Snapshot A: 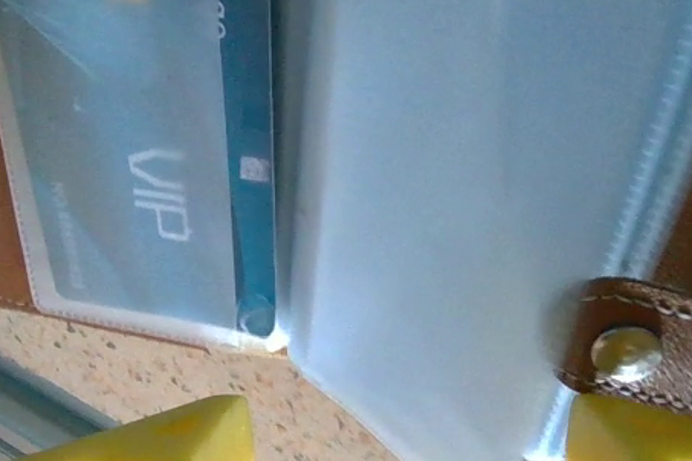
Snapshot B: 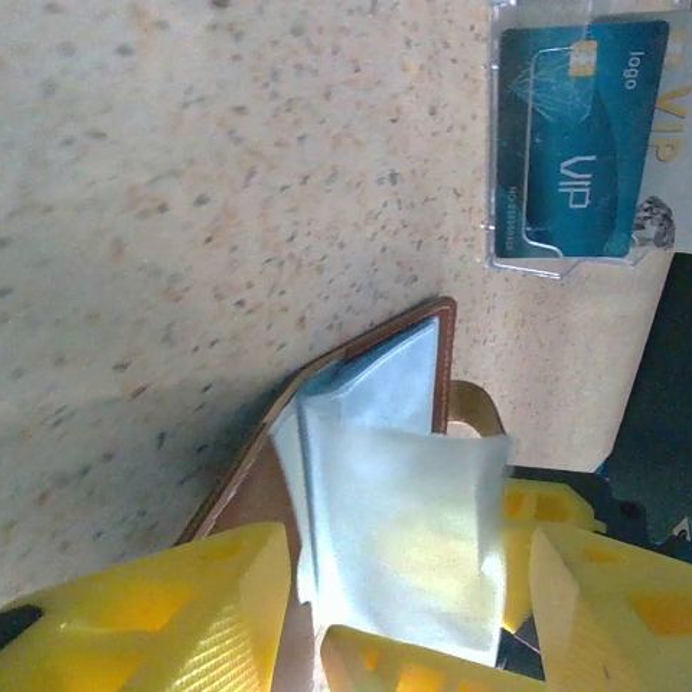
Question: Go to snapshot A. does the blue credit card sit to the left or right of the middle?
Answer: Left.

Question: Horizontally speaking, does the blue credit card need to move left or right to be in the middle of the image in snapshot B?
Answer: Left.

